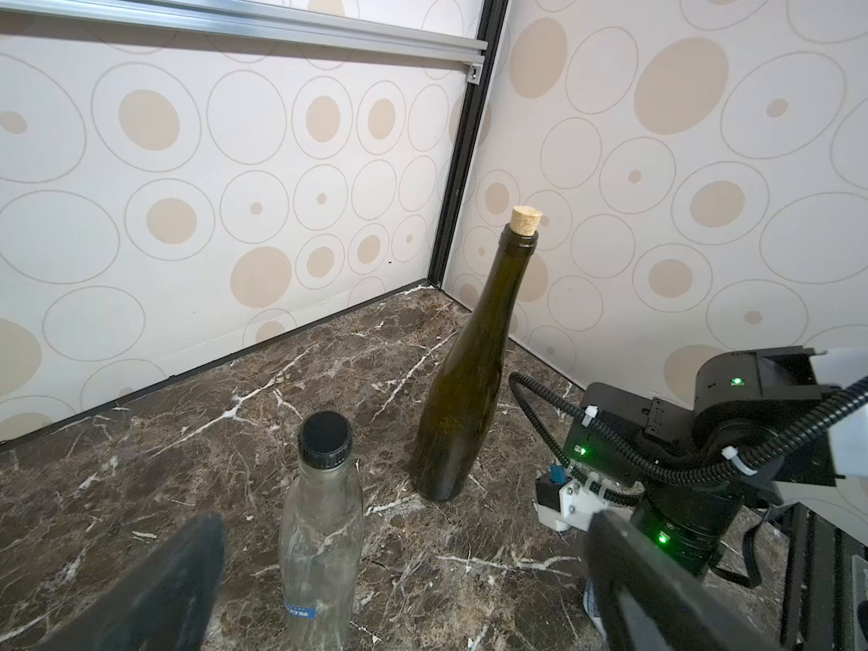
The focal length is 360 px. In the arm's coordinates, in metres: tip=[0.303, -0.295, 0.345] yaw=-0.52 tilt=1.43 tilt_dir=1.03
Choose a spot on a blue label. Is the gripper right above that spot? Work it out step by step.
Blue label: at (307, 613)
Where the gripper would land: below the picture
Gap right in the picture ≈ -0.035 m
Gap up in the picture ≈ 0.056 m
Picture right, in the arm's axes = (cos(yaw), sin(yaw)) = (cos(-0.52), sin(-0.52)) = (0.868, -0.497)
Picture up, in the arm's axes = (-sin(yaw), cos(yaw)) = (0.497, 0.868)
Move = gap right × picture right + gap up × picture up = -0.035 × (0.868, -0.497) + 0.056 × (0.497, 0.868) = (-0.003, 0.066) m
Goal = tip + move = (0.303, -0.295) + (-0.003, 0.066) = (0.300, -0.229) m
Distance to move = √((-0.003)² + 0.066²) = 0.066 m
Lined up (within 0.02 m)? 0.066 ≥ 0.02, so no
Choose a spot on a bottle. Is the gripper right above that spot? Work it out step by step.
Bottle: at (463, 391)
Where the gripper would land: below the picture
Gap right in the picture ≈ 0.084 m
Gap up in the picture ≈ 0.208 m
Picture right, in the arm's axes = (cos(yaw), sin(yaw)) = (cos(-0.52), sin(-0.52)) = (0.868, -0.497)
Picture up, in the arm's axes = (-sin(yaw), cos(yaw)) = (0.497, 0.868)
Move = gap right × picture right + gap up × picture up = 0.084 × (0.868, -0.497) + 0.208 × (0.497, 0.868) = (0.176, 0.139) m
Goal = tip + move = (0.303, -0.295) + (0.176, 0.139) = (0.479, -0.156) m
Distance to move = √(0.176² + 0.139²) = 0.224 m
Lined up (within 0.02 m)? 0.224 ≥ 0.02, so no
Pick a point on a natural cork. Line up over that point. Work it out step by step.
Natural cork: at (528, 215)
Where the gripper would land: below the picture
Gap right in the picture ≈ 0.096 m
Gap up in the picture ≈ 0.223 m
Picture right, in the arm's axes = (cos(yaw), sin(yaw)) = (cos(-0.52), sin(-0.52)) = (0.868, -0.497)
Picture up, in the arm's axes = (-sin(yaw), cos(yaw)) = (0.497, 0.868)
Move = gap right × picture right + gap up × picture up = 0.096 × (0.868, -0.497) + 0.223 × (0.497, 0.868) = (0.194, 0.146) m
Goal = tip + move = (0.303, -0.295) + (0.194, 0.146) = (0.497, -0.149) m
Distance to move = √(0.194² + 0.146²) = 0.243 m
Lined up before the move (within 0.02 m)? 0.243 ≥ 0.02, so no
